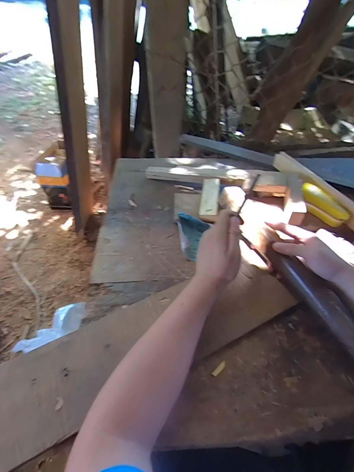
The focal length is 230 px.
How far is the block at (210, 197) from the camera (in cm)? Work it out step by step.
Opposite edges: (213, 178), (206, 221)
True size ≈ 10.7 cm
Size in pixels = √((213 − 206)² + (221 − 178)²) = 44 px
Distance = focal length × true size ÷ size in pixels = 230 × 10.7 ÷ 44 = 55.9 cm
